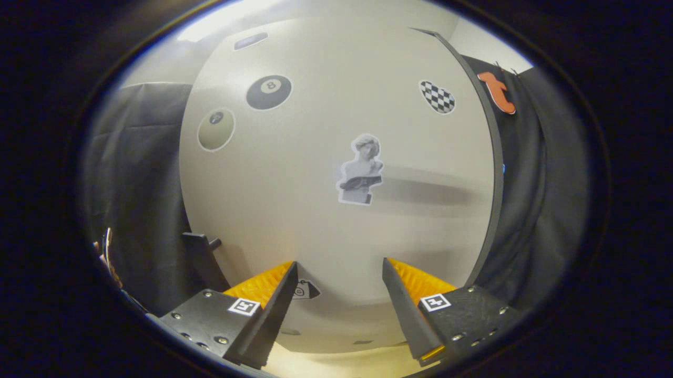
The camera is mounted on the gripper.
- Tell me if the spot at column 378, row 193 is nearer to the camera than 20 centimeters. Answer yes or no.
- yes
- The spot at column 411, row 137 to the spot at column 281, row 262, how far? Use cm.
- 16.0 centimeters
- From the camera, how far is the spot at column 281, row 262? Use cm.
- 12.9 centimeters
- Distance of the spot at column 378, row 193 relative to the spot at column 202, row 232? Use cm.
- 16.2 centimeters
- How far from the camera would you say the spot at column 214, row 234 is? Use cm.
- 12.0 centimeters
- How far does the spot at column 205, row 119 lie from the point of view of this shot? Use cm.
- 10.4 centimeters
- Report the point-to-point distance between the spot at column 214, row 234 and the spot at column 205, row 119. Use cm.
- 12.0 centimeters
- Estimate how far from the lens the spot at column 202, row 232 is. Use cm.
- 11.9 centimeters
